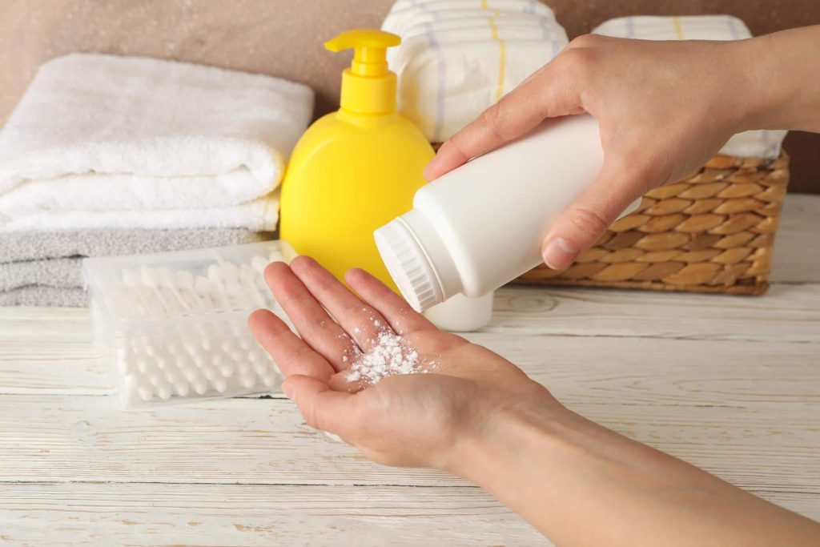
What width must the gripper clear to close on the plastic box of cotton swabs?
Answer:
11.5 centimetres
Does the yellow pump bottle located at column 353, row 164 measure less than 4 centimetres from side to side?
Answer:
no
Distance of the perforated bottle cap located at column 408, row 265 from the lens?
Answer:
72.3 centimetres
